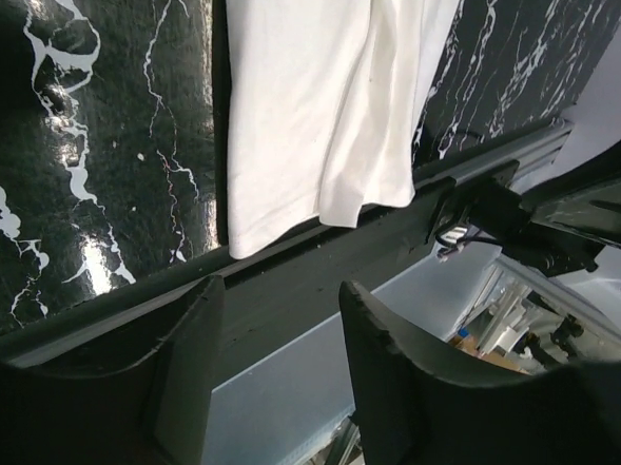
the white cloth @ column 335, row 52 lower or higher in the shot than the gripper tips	higher
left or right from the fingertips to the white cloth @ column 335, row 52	right
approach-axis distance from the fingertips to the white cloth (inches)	6.0
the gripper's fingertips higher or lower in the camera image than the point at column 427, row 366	higher
